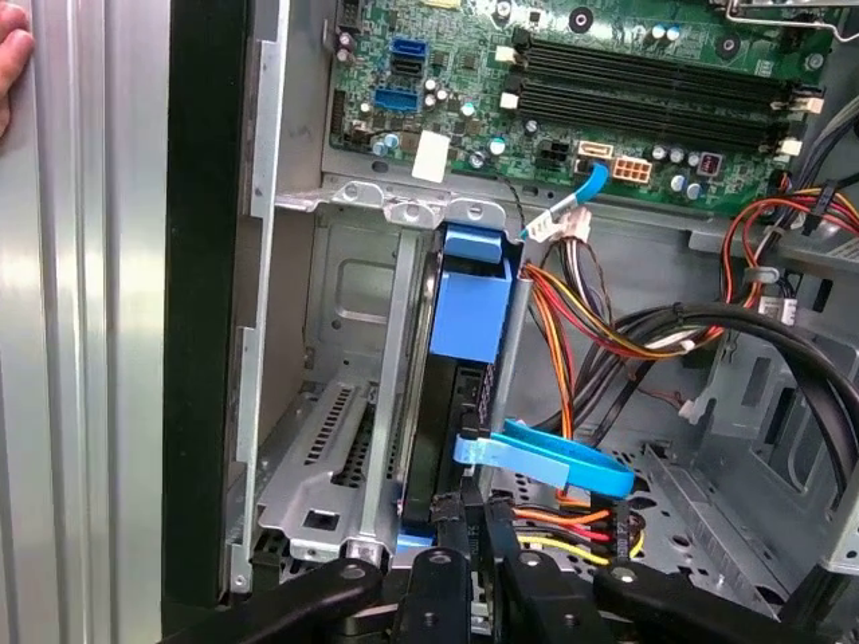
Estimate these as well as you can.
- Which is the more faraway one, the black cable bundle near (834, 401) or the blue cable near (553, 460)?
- the black cable bundle
